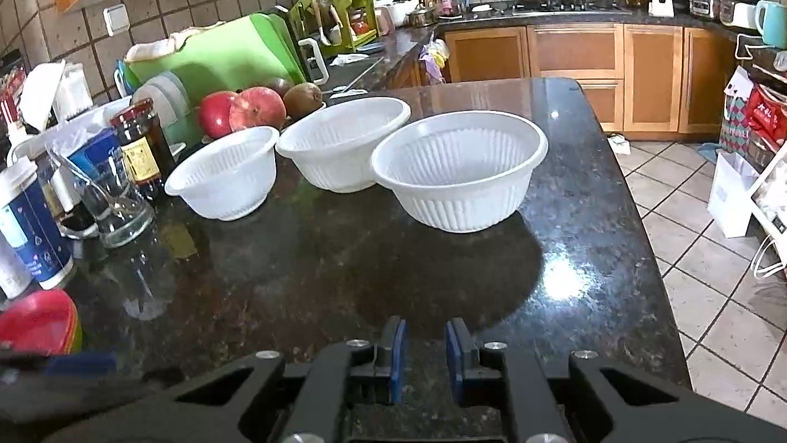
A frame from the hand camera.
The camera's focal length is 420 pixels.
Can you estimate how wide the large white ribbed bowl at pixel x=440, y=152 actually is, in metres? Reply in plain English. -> I'd say 0.103 m.
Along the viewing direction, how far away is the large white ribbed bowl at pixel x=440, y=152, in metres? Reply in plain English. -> Estimated at 0.340 m.
